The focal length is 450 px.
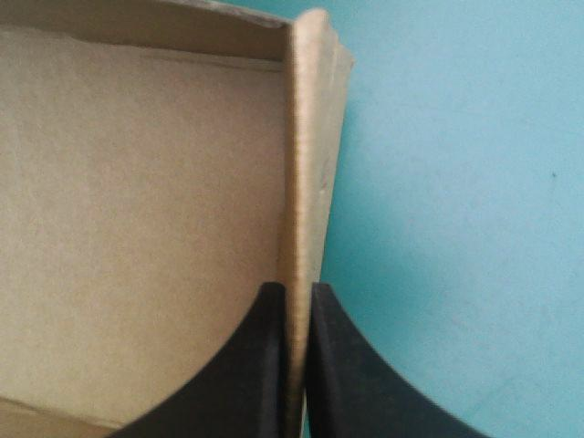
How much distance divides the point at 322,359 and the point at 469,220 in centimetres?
14.4

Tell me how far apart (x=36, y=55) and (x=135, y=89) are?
0.05 metres

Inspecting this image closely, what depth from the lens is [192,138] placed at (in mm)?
192

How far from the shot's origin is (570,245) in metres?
0.20

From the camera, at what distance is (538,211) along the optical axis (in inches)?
7.94

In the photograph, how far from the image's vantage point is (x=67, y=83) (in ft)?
0.66

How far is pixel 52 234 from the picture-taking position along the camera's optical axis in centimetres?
20.8

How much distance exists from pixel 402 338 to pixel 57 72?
0.20 m

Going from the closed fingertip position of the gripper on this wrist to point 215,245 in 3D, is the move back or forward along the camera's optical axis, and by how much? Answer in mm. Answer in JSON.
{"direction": "forward", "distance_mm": 72}

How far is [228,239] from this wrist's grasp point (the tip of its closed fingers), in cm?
7.8

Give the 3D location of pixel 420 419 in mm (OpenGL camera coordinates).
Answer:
(18, -31, -64)

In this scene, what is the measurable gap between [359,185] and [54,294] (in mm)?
150

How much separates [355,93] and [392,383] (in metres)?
0.16

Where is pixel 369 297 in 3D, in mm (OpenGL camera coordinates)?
(36, -47, -210)

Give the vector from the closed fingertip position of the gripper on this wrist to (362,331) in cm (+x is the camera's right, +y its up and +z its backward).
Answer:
(3.2, -3.0, -8.7)

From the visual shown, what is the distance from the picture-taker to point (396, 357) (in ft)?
0.68

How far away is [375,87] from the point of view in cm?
21.2

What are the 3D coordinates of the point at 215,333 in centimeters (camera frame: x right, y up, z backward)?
(-3.3, -5.9, -19.7)

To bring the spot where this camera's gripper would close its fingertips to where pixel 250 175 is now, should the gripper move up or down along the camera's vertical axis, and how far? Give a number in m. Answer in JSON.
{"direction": "up", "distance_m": 0.041}

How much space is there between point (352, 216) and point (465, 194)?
0.05m

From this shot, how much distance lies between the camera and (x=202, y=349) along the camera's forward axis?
0.651 feet

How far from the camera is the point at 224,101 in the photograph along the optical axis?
0.617 feet
